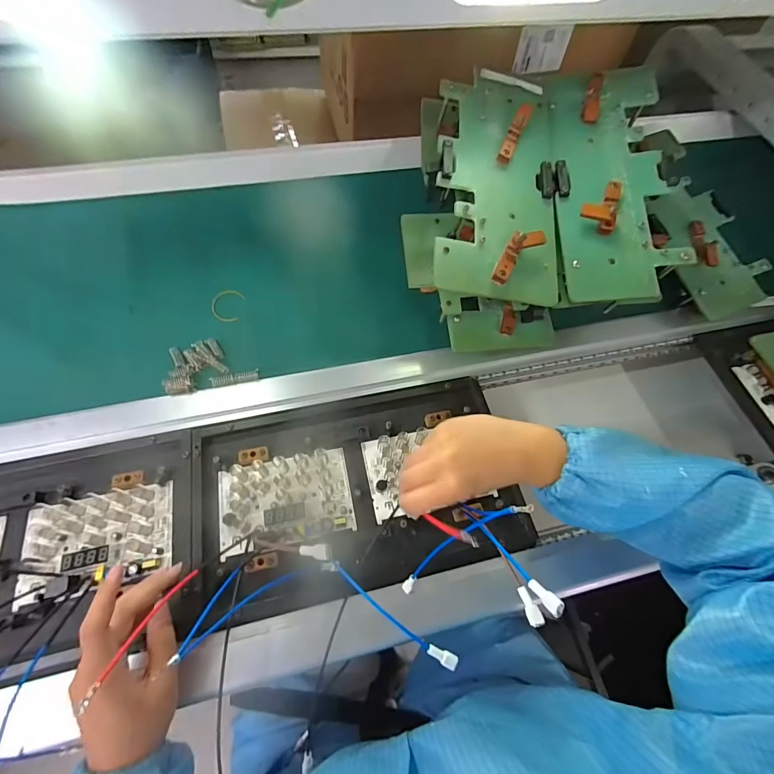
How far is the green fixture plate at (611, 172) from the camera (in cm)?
42.2
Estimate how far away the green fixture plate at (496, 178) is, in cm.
40.4
